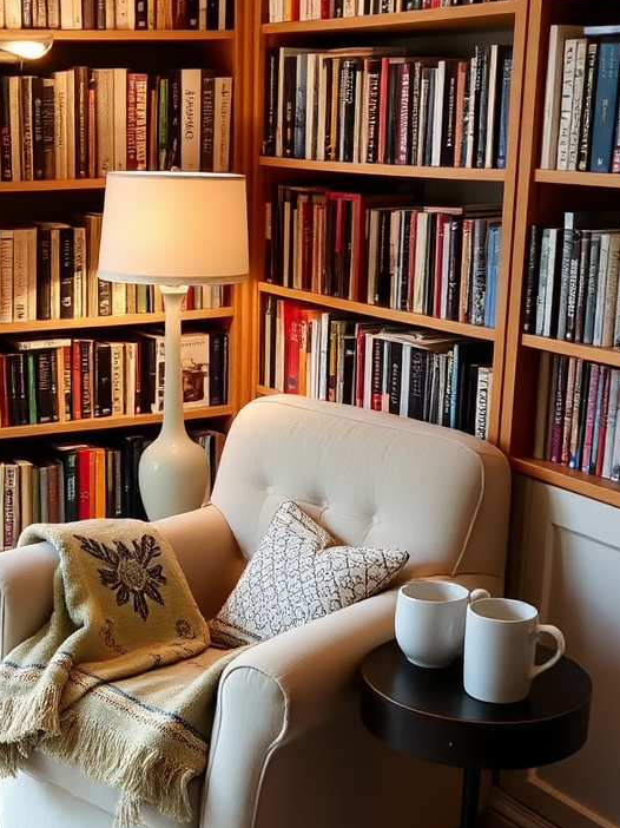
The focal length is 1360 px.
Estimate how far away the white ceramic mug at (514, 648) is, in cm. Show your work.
Edges: (507, 598), (507, 704)
Physical size: about 16.1 cm
Apparent size = 704 - 598 = 106 px
Distance from the camera = focal length * physical size / apparent size = 1360 * 16.1 / 106 = 206.6 cm
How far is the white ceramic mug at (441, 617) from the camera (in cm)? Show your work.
Edges: (396, 596), (487, 596)
Physical size: about 14.5 cm
Apparent size = 487 - 396 = 91 px
Distance from the camera = focal length * physical size / apparent size = 1360 * 14.5 / 91 = 216.7 cm
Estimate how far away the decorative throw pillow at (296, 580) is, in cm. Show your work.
Edges: (295, 502), (216, 640)
Physical size: about 30.4 cm
Apparent size = sqrt((295 - 216)^2 + (640 - 502)^2) = 159 px
Distance from the camera = focal length * physical size / apparent size = 1360 * 30.4 / 159 = 260.0 cm
